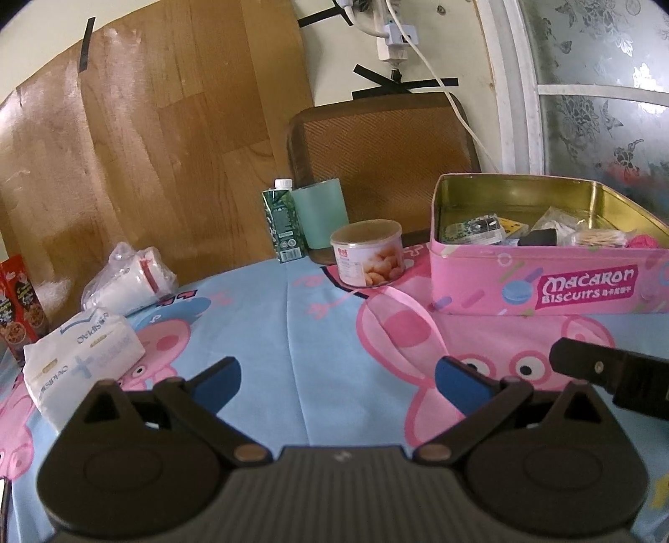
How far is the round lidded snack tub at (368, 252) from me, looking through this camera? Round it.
13 inches
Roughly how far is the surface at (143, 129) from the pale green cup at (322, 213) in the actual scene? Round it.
14 inches
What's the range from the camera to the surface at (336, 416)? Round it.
8 inches
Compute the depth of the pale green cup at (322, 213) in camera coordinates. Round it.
19 inches
